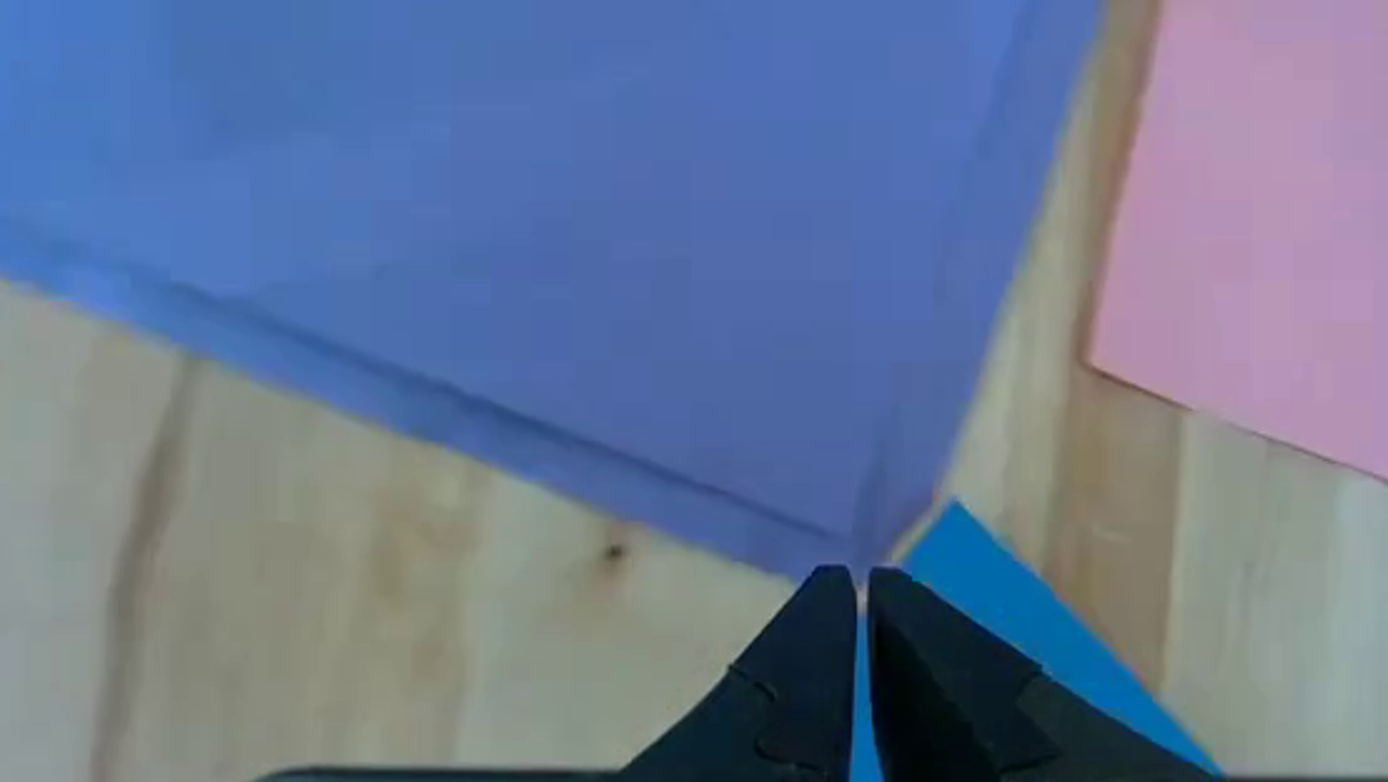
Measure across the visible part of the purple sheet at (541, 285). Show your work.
True span ≈ 15.2 cm
Endpoints: (48, 285), (1003, 285)
Apparent span = 1003 − 48 = 955 px
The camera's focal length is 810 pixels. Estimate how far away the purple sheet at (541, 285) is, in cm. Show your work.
Distance = focal length × true span / apparent span = 810 × 15.2 / 955 = 12.9 cm
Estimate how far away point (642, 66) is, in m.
0.137
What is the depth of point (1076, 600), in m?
0.160
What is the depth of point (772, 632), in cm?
8.1
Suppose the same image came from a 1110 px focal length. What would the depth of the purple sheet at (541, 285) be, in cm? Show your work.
Distance = focal length × true span / apparent span = 1110 × 15.2 / 955 = 17.7 cm
